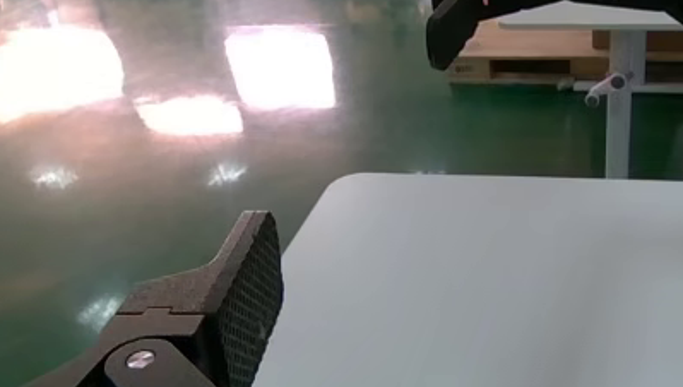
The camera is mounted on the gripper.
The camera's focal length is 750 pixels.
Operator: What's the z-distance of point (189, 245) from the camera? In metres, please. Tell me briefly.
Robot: The range from the camera to point (189, 245) is 2.257 m.
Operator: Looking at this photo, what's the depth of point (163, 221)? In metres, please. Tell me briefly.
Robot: The distance from the camera to point (163, 221) is 2.373 m.
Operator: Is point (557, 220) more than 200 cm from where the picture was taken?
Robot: no
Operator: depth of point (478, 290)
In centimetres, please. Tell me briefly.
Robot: The depth of point (478, 290) is 78.2 cm.
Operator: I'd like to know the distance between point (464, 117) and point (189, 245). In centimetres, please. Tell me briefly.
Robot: In the real scene, point (464, 117) and point (189, 245) are separated by 111.3 cm, point to point.
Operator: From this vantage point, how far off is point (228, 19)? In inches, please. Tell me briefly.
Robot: The distance from the camera to point (228, 19) is 148.9 in.
